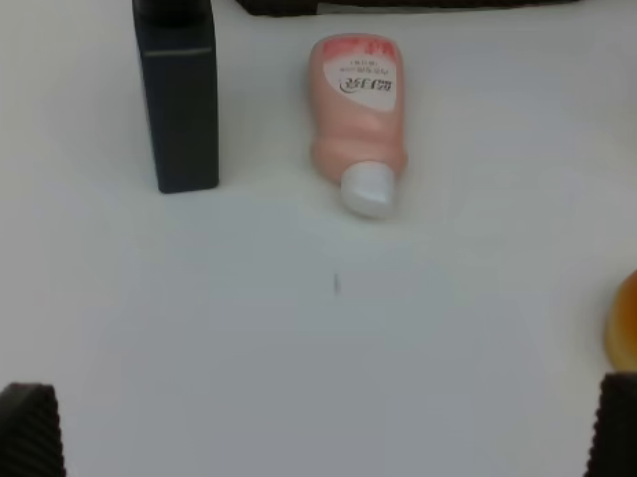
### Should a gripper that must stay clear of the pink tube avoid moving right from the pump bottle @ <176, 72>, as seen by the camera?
yes

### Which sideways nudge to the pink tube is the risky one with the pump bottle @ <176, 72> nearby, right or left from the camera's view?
left

